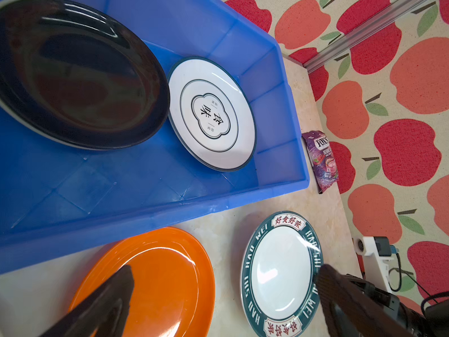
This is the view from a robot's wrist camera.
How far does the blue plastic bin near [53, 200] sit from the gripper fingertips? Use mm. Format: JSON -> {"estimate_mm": 175}
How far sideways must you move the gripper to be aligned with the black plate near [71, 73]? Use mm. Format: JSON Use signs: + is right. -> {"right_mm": -147}
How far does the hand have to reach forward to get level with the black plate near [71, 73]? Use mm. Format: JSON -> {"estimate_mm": 141}
